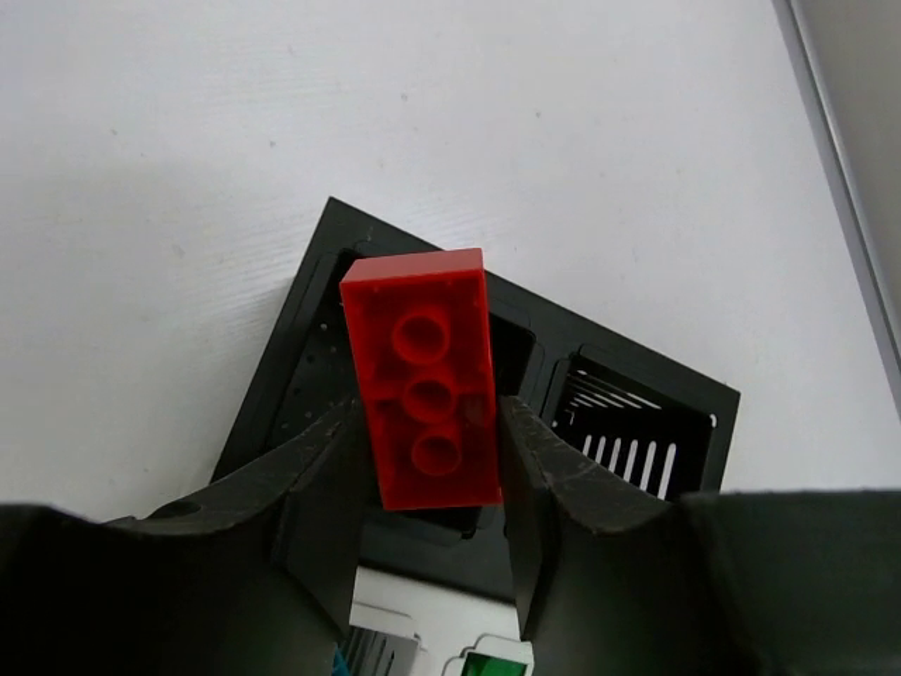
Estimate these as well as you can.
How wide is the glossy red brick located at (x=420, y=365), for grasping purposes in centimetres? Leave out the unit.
3
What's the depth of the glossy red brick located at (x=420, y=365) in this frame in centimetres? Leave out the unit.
13
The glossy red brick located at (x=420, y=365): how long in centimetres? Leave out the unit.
7
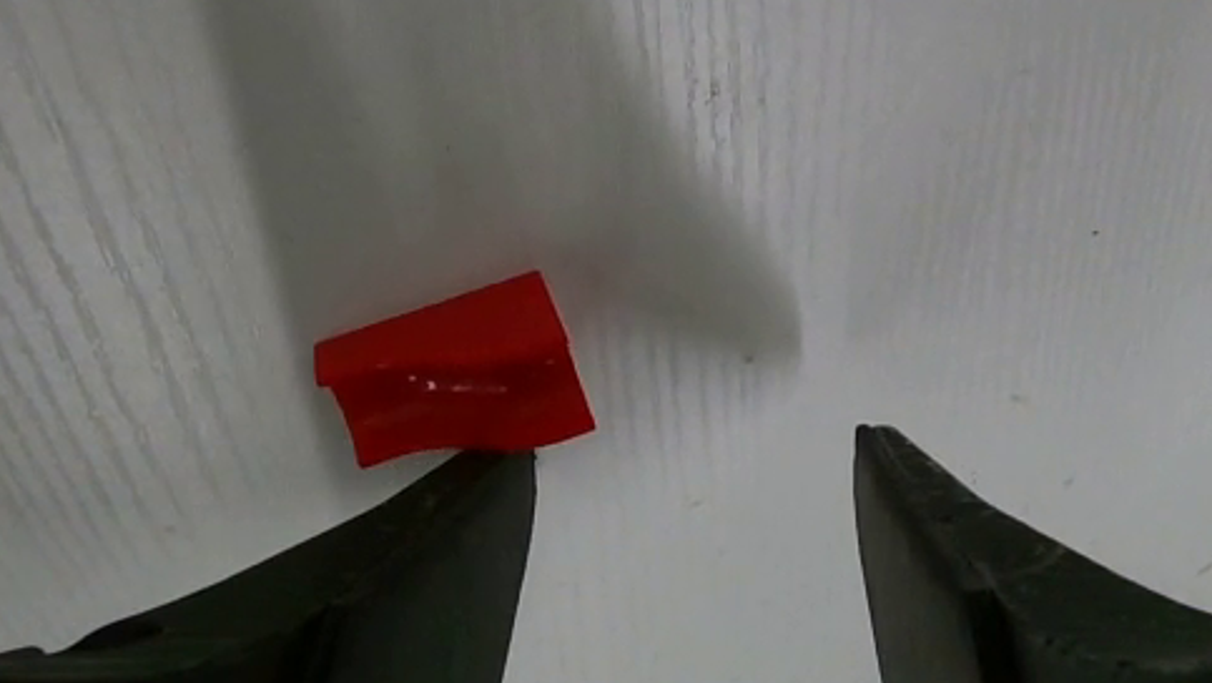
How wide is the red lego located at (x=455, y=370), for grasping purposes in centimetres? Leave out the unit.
2
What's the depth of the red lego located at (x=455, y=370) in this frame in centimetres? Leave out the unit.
13
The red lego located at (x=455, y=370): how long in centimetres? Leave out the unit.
3
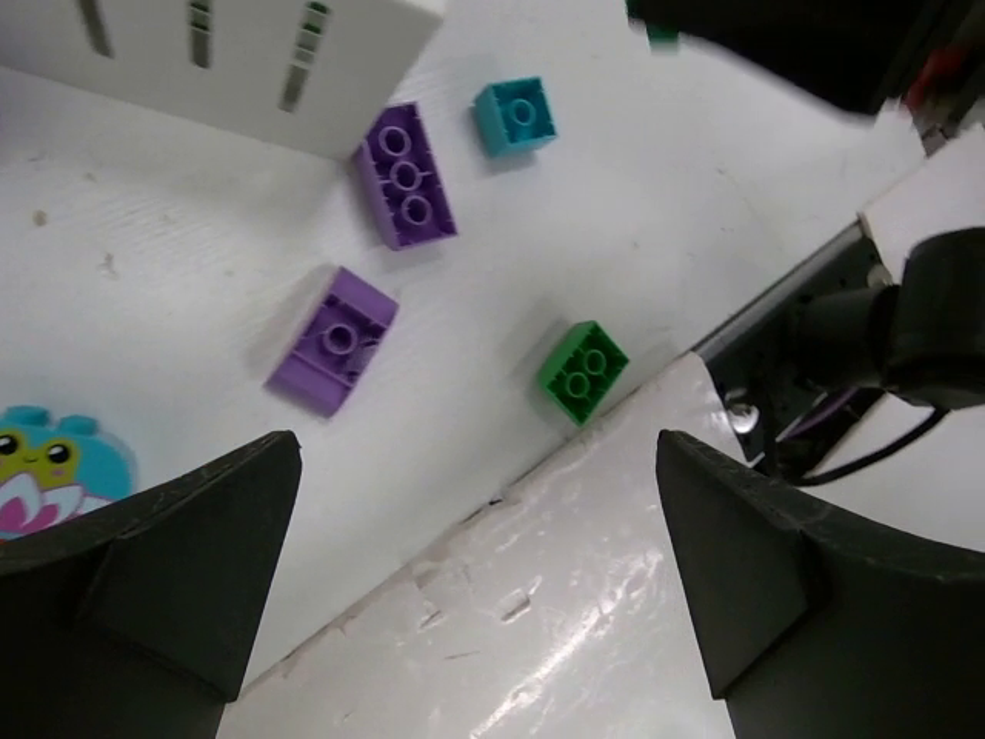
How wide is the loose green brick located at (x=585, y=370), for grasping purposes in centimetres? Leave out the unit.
5
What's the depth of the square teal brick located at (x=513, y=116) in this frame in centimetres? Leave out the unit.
30
